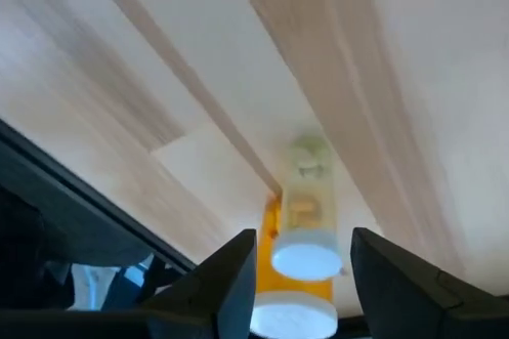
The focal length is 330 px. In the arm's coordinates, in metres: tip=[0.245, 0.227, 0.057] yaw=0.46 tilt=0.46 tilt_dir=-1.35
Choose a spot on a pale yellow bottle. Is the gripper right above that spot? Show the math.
Pale yellow bottle: at (307, 260)
Where the gripper would land: (313, 127)
Offset right in the image ≈ 0.002 m
Offset up in the image ≈ -0.027 m
Image right, in the arm's axes = (cos(yaw), sin(yaw)) = (cos(0.46), sin(0.46)) = (0.896, 0.444)
Image up, in the arm's axes = (-sin(yaw), cos(yaw)) = (-0.444, 0.896)
Move = offset right · image right + offset up · image up = 0.002 · (0.896, 0.444) + (-0.027) · (-0.444, 0.896) = (0.014, -0.023) m
Target = tip + move = (0.245, 0.227) + (0.014, -0.023) = (0.259, 0.204) m
Length of the move = √(0.014² + (-0.023)²) = 0.027 m
Lined up (within 0.02 m)? 0.027 ≥ 0.02, so no
